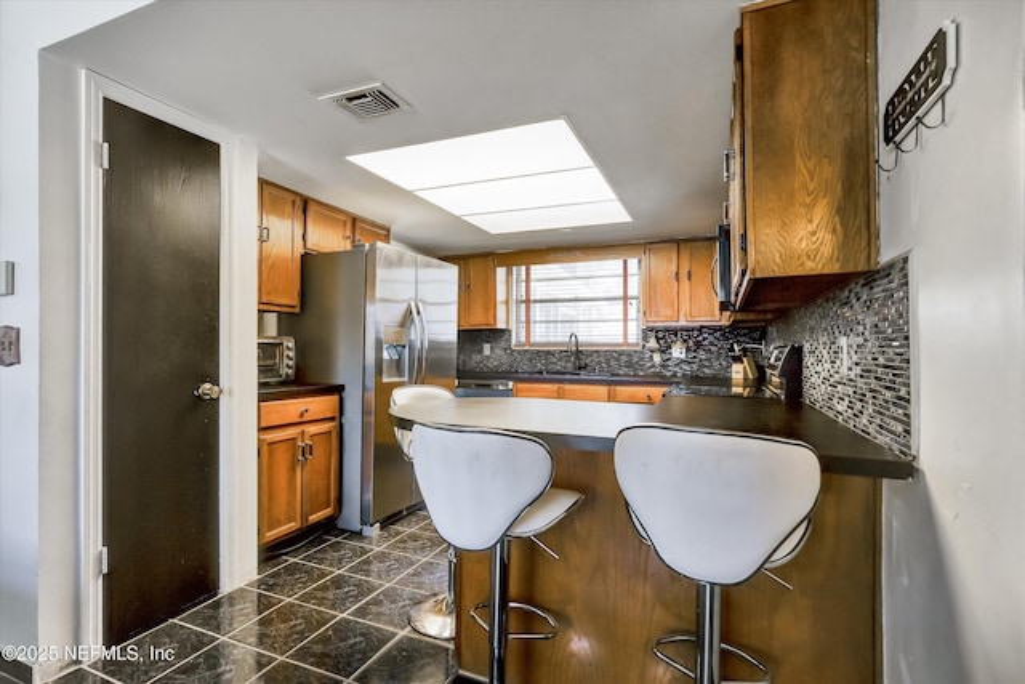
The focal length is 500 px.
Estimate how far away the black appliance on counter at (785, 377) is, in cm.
240.6
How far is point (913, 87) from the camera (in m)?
0.94
